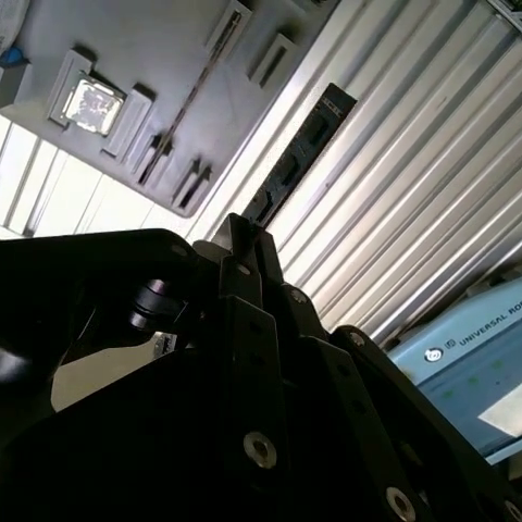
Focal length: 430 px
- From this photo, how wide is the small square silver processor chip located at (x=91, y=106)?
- Around 3.3cm
